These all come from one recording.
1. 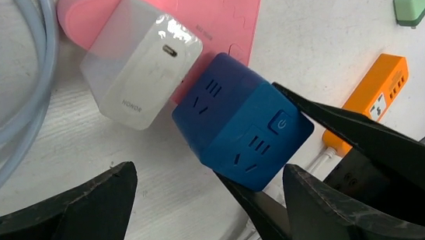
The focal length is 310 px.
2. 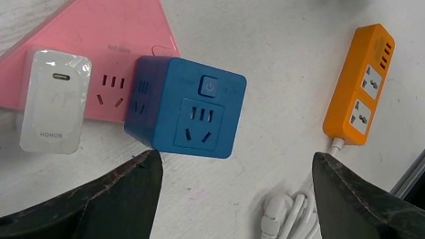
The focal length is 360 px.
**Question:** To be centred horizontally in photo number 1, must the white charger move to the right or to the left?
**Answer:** Right.

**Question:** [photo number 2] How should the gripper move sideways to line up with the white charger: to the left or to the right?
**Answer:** Left.

